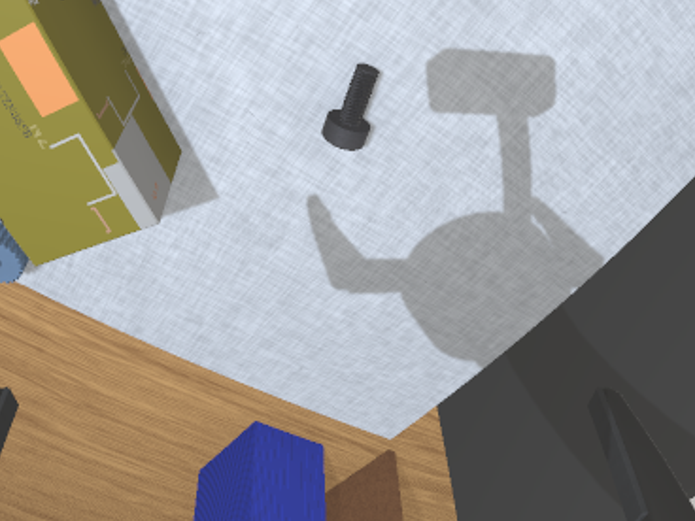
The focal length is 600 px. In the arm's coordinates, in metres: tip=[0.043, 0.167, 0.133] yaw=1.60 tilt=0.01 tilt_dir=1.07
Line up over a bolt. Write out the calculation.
Bolt: at (348, 119)
Where the gripper would land: (296, 25)
Offset right in the image ≈ 0.025 m
Offset up in the image ≈ -0.044 m
Image right, in the arm's axes = (cos(yaw), sin(yaw)) = (cos(1.60), sin(1.60)) = (-0.029, 1.000)
Image up, in the arm's axes = (-sin(yaw), cos(yaw)) = (-1.000, -0.029)
Move = offset right × image right + offset up × image up = 0.025 × (-0.029, 1.000) + (-0.044) × (-1.000, -0.029) = (0.043, 0.026) m
New position = tip + move = (0.043, 0.167) + (0.043, 0.026) = (0.086, 0.193) m
Distance to move = √(0.043² + 0.026²) = 0.050 m
Lined up before moving (within 0.02 m)? 0.050 ≥ 0.02, so no
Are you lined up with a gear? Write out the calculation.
Gear: at (0, 255)
Where the gripper would land: (296, 25)
Offset right in the image ≈ -0.181 m
Offset up in the image ≈ -0.125 m
Image right, in the arm's axes = (cos(yaw), sin(yaw)) = (cos(1.60), sin(1.60)) = (-0.029, 1.000)
Image up, in the arm's axes = (-sin(yaw), cos(yaw)) = (-1.000, -0.029)
Move = offset right × image right + offset up × image up = -0.181 × (-0.029, 1.000) + (-0.125) × (-1.000, -0.029) = (0.130, -0.177) m
New position = tip + move = (0.043, 0.167) + (0.130, -0.177) = (0.173, -0.010) m
Distance to move = √(0.130² + (-0.177)²) = 0.220 m
Lined up (within 0.02 m)? 0.220 ≥ 0.02, so no
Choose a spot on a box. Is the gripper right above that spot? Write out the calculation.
Box: at (38, 97)
Where the gripper would land: (296, 25)
Offset right in the image ≈ -0.105 m
Offset up in the image ≈ -0.004 m
Image right, in the arm's axes = (cos(yaw), sin(yaw)) = (cos(1.60), sin(1.60)) = (-0.029, 1.000)
Image up, in the arm's axes = (-sin(yaw), cos(yaw)) = (-1.000, -0.029)
Move = offset right × image right + offset up × image up = -0.105 × (-0.029, 1.000) + (-0.004) × (-1.000, -0.029) = (0.007, -0.105) m
New position = tip + move = (0.043, 0.167) + (0.007, -0.105) = (0.050, 0.062) m
Distance to move = √(0.007² + (-0.105)²) = 0.105 m
Lined up (within 0.02 m)? 0.105 ≥ 0.02, so no
